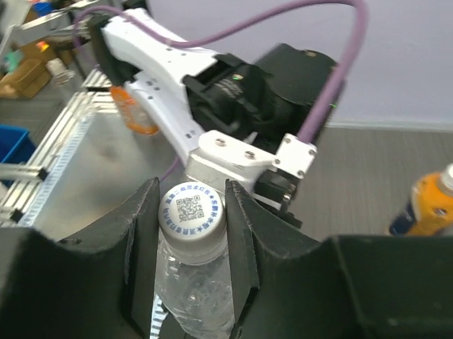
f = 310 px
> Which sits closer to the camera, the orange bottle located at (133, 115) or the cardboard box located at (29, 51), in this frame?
orange bottle
